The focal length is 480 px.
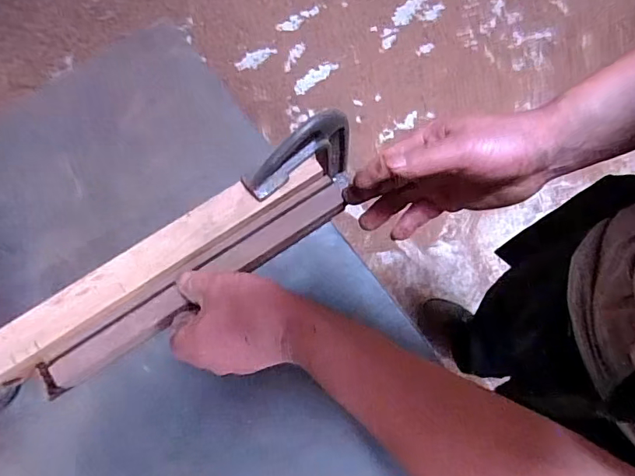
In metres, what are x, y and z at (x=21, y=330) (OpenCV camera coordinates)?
(-0.233, 0.073, 0.385)

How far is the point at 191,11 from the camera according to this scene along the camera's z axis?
1.45 meters

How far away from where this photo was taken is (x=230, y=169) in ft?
1.51

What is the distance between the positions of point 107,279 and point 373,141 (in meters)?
1.07

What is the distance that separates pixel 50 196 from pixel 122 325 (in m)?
0.16

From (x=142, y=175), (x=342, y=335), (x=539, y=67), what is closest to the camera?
(x=342, y=335)

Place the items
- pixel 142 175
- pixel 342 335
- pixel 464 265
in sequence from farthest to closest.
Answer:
pixel 464 265 → pixel 142 175 → pixel 342 335

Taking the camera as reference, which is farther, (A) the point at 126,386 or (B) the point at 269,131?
(B) the point at 269,131

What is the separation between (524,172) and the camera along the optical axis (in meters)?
0.34

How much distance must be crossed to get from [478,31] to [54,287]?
4.668 ft

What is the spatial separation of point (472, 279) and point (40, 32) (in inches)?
55.77

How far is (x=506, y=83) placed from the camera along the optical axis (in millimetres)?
1396

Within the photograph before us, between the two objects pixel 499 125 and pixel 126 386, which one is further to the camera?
pixel 126 386

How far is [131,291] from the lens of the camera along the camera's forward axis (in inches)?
15.42

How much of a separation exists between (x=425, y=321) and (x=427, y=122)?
577mm

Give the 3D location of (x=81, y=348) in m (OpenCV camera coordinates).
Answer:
(-0.192, 0.090, 0.397)

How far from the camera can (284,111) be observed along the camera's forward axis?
4.480 ft

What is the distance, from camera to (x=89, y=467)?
1.328ft

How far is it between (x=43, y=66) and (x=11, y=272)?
121.9cm

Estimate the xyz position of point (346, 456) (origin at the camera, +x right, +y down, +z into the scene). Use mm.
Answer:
(25, 186, 404)

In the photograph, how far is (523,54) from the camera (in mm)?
1432

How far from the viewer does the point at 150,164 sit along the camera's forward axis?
47.3cm

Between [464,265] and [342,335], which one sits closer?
[342,335]
